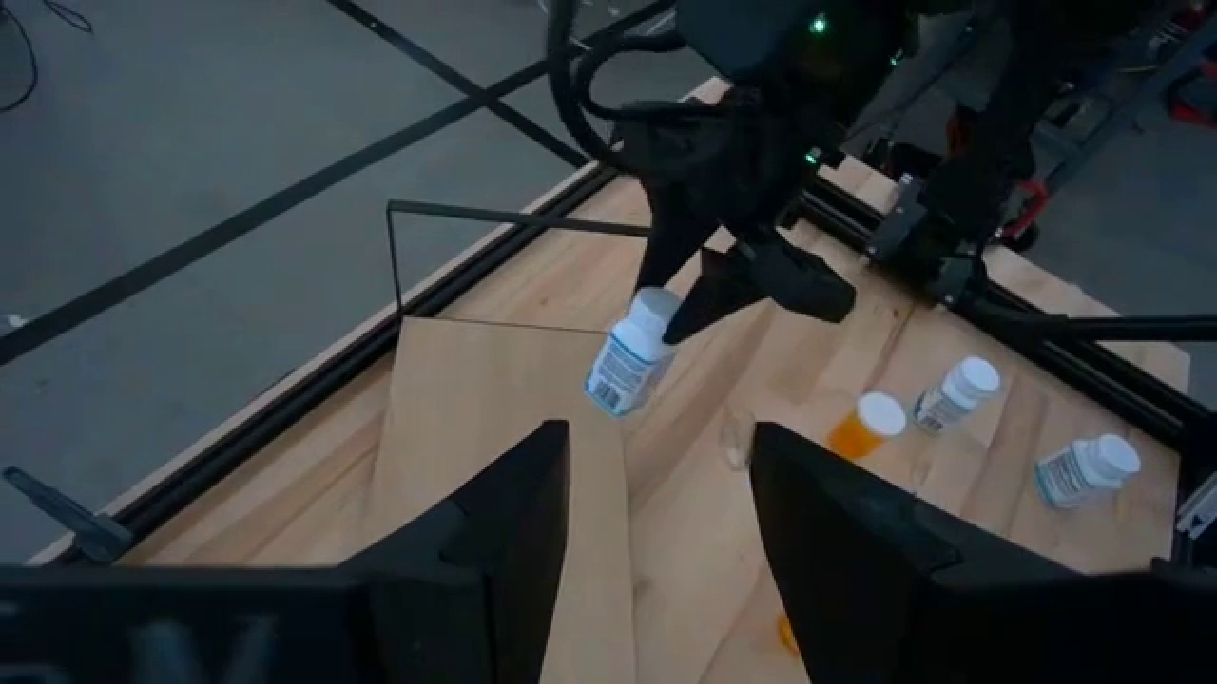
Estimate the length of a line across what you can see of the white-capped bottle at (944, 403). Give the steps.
Actual size ≈ 9.4 cm
Edge pixels: (917, 425), (992, 367)
Apparent size = √((992 − 917)² + (425 − 367)²) = 95 px
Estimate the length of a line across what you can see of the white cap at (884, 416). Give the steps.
Actual size ≈ 4.3 cm
Edge pixels: (864, 397), (899, 431)
Apparent size = √((899 − 864)² + (431 − 397)²) = 49 px
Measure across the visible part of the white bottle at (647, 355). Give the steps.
Actual size ≈ 4.7 cm
Edge pixels: (609, 335), (669, 368)
Apparent size = √((669 − 609)² + (368 − 335)²) = 68 px
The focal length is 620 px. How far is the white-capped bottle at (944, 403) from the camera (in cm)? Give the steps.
Depth = focal length × actual size ÷ apparent size = 620 × 9.4 ÷ 95 = 61.3 cm
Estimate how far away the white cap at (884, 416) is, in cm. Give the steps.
Depth = focal length × actual size ÷ apparent size = 620 × 4.3 ÷ 49 = 54.4 cm
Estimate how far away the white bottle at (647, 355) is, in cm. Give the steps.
Depth = focal length × actual size ÷ apparent size = 620 × 4.7 ÷ 68 = 42.9 cm
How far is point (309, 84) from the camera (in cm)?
206.6
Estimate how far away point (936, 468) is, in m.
0.63
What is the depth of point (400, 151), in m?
1.97
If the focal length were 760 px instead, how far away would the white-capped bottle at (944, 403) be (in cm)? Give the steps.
Depth = focal length × actual size ÷ apparent size = 760 × 9.4 ÷ 95 = 75.2 cm
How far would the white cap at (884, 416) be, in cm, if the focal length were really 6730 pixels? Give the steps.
Depth = focal length × actual size ÷ apparent size = 6730 × 4.3 ÷ 49 = 590.6 cm
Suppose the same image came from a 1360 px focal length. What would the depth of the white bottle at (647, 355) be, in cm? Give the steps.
Depth = focal length × actual size ÷ apparent size = 1360 × 4.7 ÷ 68 = 94.0 cm
